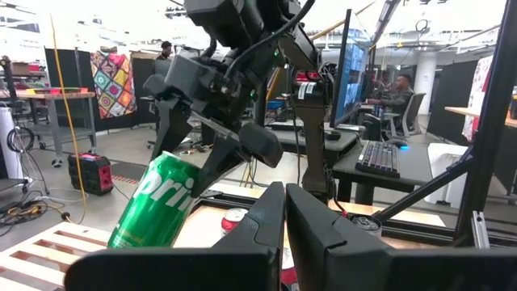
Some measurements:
Query: Tell me whether the green can is left or right of the end effector. Answer in a sentence.
Result: Horizontally, the green can is offset from the gripper to the left.
Query: Along the tool's pointing axis, how far past the tip is the green can? Answer in a sentence.
Result: The remaining forward travel before the fingers are even with the green can is 13.1 cm.
